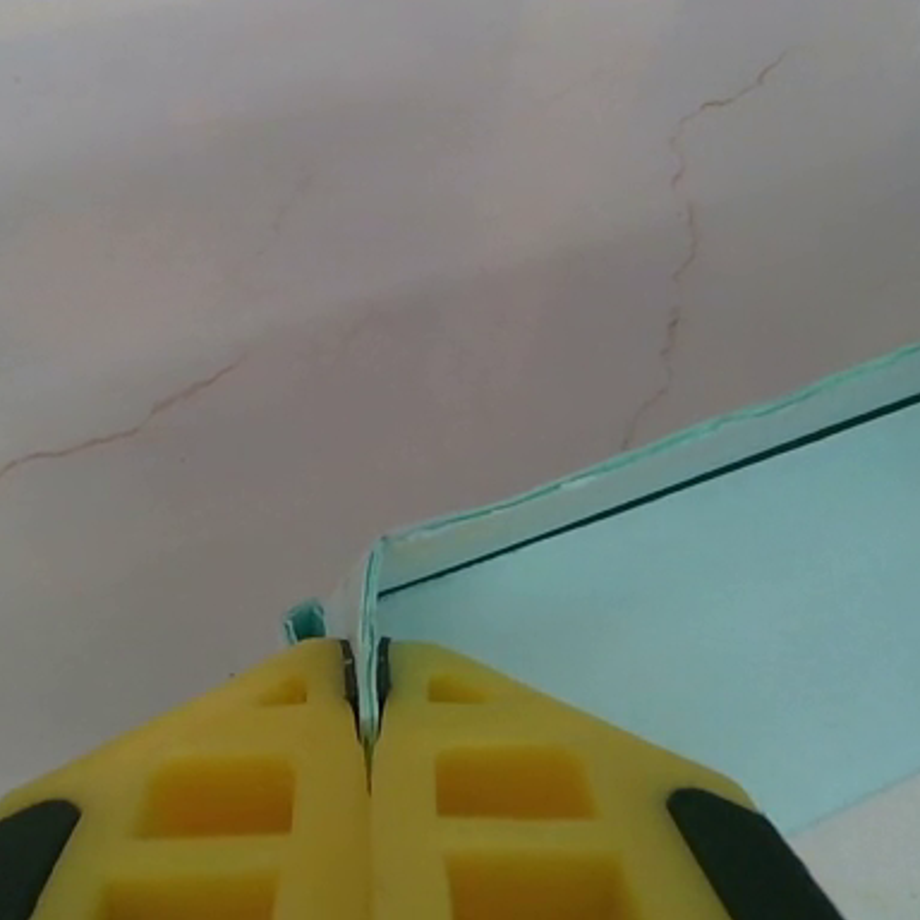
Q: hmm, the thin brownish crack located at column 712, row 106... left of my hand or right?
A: right
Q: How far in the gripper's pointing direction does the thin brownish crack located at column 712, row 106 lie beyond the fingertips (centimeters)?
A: ~25.3 centimetres
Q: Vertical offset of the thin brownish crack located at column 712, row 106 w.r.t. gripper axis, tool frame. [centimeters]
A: 0.7 centimetres up
